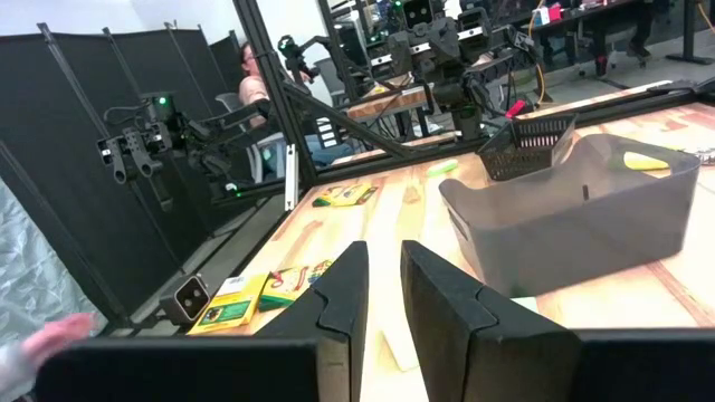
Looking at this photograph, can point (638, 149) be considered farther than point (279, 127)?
No

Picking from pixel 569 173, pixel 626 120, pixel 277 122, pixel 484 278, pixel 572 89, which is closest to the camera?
pixel 484 278

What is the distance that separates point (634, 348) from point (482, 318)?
29 mm

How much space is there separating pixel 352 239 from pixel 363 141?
31.2cm

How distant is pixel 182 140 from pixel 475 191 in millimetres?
637

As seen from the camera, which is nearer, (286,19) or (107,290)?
(107,290)

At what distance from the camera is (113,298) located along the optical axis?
172.9 centimetres

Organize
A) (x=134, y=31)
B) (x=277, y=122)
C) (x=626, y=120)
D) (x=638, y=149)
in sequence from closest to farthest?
(x=638, y=149)
(x=626, y=120)
(x=277, y=122)
(x=134, y=31)

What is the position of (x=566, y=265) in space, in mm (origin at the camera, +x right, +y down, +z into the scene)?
(174, 54, 299)

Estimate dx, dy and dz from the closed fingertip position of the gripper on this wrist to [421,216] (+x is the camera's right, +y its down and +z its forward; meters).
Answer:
(0.084, 0.005, 0.411)

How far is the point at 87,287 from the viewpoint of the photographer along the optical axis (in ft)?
5.404

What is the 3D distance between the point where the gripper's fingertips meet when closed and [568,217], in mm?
231

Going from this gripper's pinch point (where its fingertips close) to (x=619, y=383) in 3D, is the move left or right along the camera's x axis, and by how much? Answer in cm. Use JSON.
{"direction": "right", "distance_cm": 1.6}

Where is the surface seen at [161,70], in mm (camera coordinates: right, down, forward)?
(-1225, -813, 2299)

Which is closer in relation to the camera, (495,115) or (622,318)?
(622,318)

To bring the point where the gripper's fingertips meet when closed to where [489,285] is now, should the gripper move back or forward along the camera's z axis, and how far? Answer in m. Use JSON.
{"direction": "forward", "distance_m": 0.201}

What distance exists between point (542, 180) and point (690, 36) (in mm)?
3595

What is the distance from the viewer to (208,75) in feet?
8.948

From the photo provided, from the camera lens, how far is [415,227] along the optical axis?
0.495 meters

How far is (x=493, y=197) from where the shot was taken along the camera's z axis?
41.2 centimetres

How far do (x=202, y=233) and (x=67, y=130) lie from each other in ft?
3.129

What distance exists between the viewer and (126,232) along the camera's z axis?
187.7 centimetres

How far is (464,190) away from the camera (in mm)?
407

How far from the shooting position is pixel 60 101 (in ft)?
5.577

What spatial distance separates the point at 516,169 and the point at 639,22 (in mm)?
3345

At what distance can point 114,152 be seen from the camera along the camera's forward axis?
2.216 feet

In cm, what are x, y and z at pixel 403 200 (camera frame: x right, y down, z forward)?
(7.8, 0.2, 58.8)
